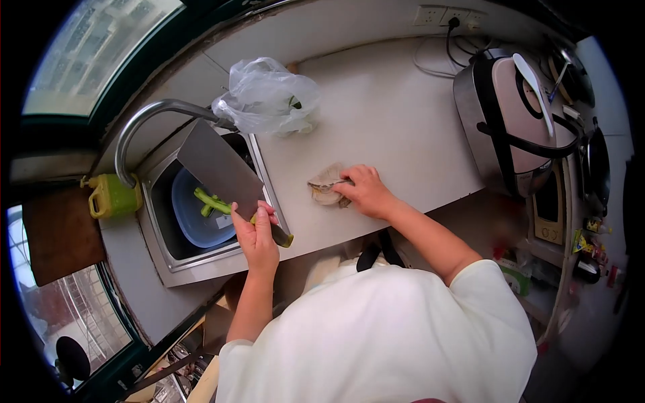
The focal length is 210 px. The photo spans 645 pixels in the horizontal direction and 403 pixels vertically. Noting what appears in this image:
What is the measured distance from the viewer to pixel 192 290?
2.409 feet

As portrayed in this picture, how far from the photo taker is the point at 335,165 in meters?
0.469

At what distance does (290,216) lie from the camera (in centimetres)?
51.3

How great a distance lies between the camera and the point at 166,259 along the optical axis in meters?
0.572

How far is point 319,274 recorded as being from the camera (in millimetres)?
475

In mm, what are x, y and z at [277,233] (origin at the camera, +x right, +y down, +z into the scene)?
(-87, 49, 369)

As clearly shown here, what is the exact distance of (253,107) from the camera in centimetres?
37.6

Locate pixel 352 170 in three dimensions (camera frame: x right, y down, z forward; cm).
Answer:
(5.9, -7.6, 43.9)

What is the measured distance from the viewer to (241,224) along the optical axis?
279 millimetres

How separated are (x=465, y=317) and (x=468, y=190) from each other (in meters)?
0.402

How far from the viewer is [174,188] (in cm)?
63.2

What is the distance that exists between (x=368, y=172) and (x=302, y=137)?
19.2cm

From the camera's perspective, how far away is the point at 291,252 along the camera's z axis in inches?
20.82

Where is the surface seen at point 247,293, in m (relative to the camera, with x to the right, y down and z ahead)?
(-0.130, 0.146, 0.308)
